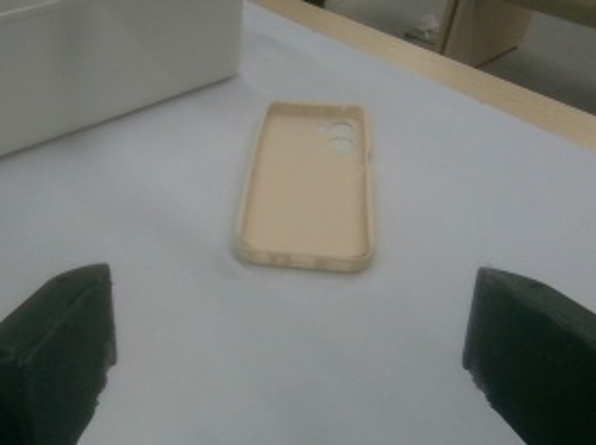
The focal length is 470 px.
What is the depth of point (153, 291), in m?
0.257
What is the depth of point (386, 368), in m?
0.224
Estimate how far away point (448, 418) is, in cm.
20.7
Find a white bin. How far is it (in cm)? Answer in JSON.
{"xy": [22, 65], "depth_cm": 30.6}
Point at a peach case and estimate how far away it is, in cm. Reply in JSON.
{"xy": [310, 185], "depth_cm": 31.5}
